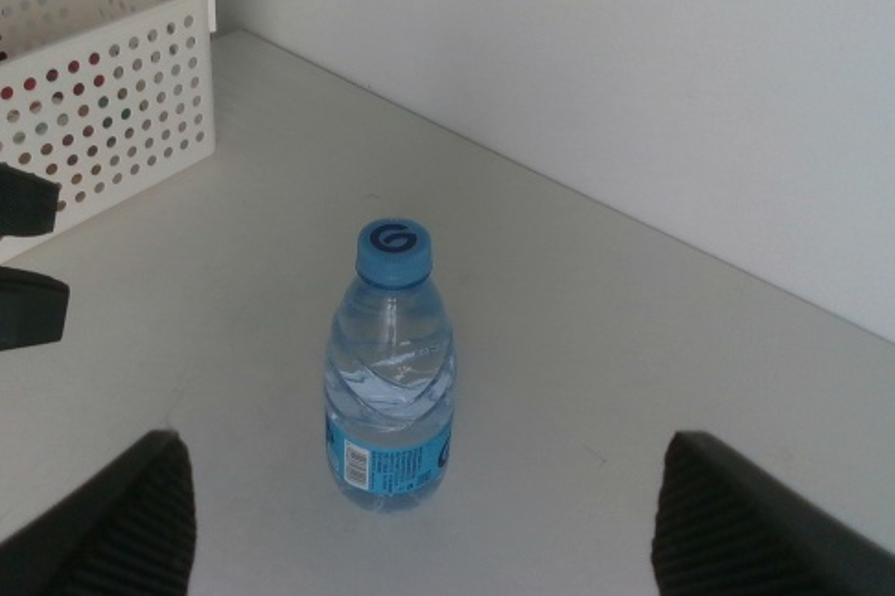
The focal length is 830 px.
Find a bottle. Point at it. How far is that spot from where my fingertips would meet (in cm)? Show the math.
Where the fingertips would meet: pixel (432, 485), depth ≈ 11.9 cm
Bottle: pixel (393, 350), depth ≈ 36.9 cm
Ahead = object depth - fingertip depth = 36.9 - 11.9 = 25.0 cm
Right of the fingertips ≈ -0.4 cm
Down from the fingertips ≈ 0.7 cm
Straight-line distance = √(ahead² + right² + down²) = √(25.0² + (-0.4)² + 0.7²) = 25.0 cm
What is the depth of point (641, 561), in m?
0.43
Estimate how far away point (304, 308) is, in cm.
57.6
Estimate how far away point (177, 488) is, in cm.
10.8
